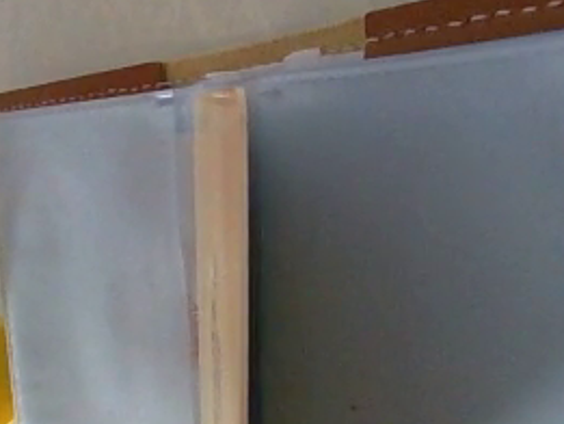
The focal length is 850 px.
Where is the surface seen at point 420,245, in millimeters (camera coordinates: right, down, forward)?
(15, 4, 94)

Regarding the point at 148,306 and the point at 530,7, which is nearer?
the point at 530,7

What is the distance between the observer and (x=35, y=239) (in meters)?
0.155

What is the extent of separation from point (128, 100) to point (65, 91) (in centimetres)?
3.9

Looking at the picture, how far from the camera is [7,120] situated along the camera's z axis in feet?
0.522

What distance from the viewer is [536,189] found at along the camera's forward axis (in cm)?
8.4

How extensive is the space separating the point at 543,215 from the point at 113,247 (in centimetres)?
7.6

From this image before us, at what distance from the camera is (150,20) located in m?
0.145

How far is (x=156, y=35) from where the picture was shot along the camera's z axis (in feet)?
0.474

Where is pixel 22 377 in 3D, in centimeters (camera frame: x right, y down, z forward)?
(-5.2, 3.3, 16.5)

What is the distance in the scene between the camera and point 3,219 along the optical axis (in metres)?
0.163

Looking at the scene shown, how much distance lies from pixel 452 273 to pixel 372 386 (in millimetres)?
18

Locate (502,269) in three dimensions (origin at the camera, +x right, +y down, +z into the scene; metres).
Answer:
(0.022, 0.006, 0.087)

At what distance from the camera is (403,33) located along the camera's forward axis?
0.346 ft

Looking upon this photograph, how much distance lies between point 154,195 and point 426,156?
1.96 inches

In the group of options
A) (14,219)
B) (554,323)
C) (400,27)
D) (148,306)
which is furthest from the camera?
(14,219)

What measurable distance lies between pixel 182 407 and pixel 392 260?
0.156 feet

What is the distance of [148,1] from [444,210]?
0.075m

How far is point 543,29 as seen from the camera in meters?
0.091

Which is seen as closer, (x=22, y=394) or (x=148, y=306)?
(x=148, y=306)

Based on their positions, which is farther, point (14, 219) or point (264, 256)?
point (14, 219)

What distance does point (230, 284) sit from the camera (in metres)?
0.115

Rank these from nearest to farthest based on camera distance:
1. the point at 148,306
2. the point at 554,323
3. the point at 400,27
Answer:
the point at 554,323 → the point at 400,27 → the point at 148,306
